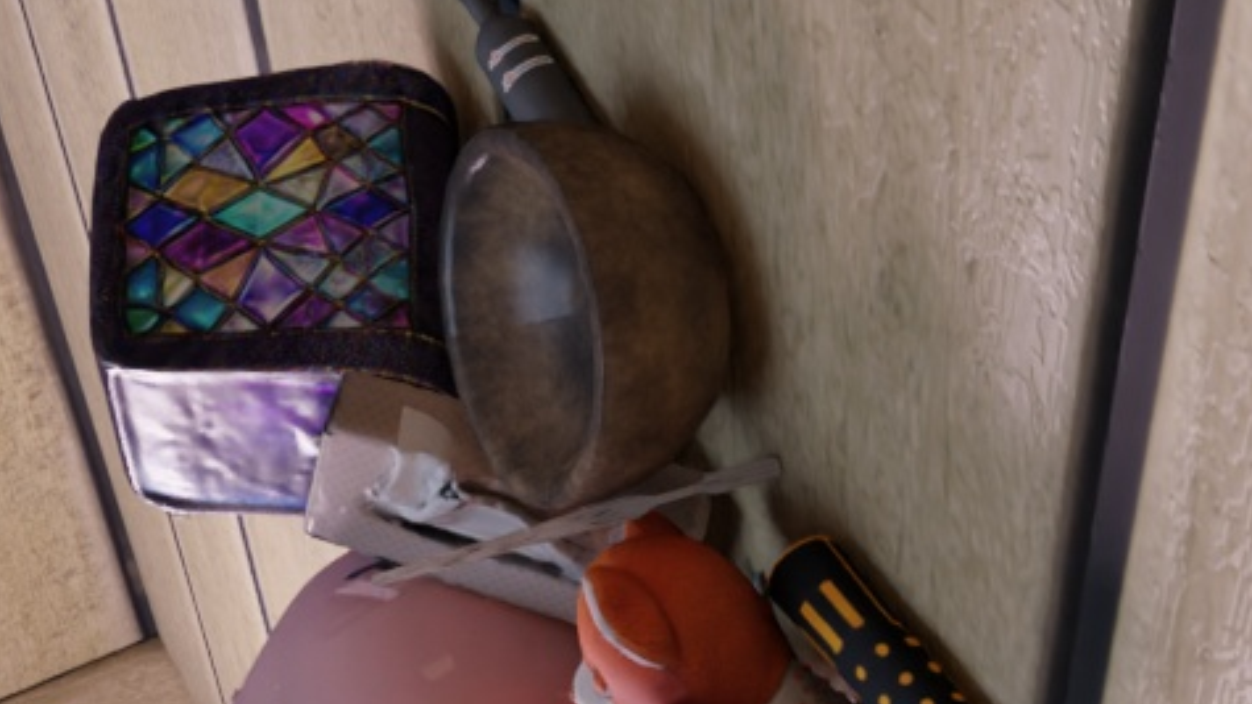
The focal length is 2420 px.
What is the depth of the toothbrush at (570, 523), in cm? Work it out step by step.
Opposite edges: (368, 588), (782, 466)
Actual size across the view ≈ 18.0 cm
Apparent size = √((782 − 368)² + (588 − 466)²) = 432 px
Distance from the camera = focal length × actual size ÷ apparent size = 2420 × 18.0 ÷ 432 = 100.8 cm
